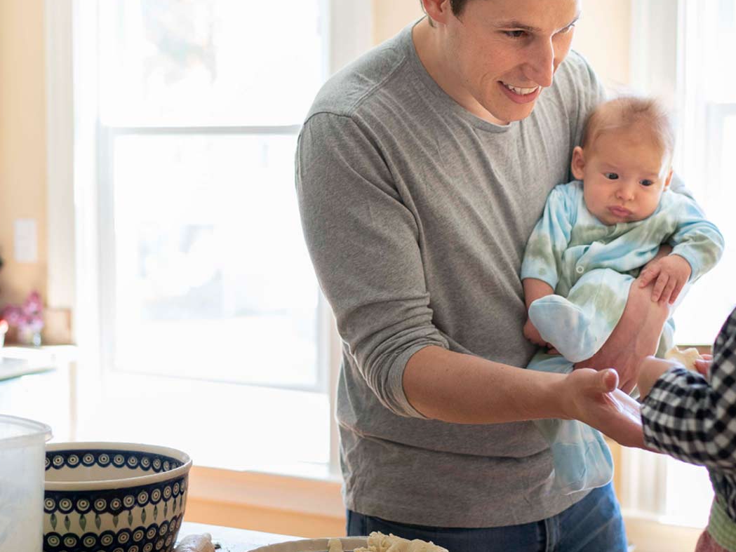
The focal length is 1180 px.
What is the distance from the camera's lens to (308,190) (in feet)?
5.31

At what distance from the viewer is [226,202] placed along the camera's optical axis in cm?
386

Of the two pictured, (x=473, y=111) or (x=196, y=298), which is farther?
(x=196, y=298)

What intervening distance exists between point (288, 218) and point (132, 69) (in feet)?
2.58

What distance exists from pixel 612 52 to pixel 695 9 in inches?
9.0

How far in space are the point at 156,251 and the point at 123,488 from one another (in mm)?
2669

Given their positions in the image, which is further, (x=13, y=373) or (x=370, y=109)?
(x=13, y=373)

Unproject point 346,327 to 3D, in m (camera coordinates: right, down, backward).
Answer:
(-0.03, 0.07, -1.60)

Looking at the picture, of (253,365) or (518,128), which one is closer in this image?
(518,128)

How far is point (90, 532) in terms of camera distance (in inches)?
54.7

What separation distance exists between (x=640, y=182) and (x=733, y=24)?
1.55 meters

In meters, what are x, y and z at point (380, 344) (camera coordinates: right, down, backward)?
(0.02, 0.09, -1.55)

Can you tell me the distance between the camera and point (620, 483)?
10.6ft

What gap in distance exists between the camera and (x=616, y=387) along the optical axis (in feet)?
4.54

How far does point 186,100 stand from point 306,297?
0.78 metres

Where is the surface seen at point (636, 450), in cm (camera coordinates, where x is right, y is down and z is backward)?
(72, 47, -322)

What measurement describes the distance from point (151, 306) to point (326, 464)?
85 centimetres

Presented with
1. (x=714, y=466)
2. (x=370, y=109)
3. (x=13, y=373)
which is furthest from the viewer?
(x=13, y=373)

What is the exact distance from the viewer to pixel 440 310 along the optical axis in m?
1.65

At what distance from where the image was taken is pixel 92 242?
4.01 m

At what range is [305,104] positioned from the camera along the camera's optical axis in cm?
374

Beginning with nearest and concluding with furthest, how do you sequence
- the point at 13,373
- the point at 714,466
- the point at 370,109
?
the point at 714,466 → the point at 370,109 → the point at 13,373

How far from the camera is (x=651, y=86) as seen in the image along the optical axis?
3114mm
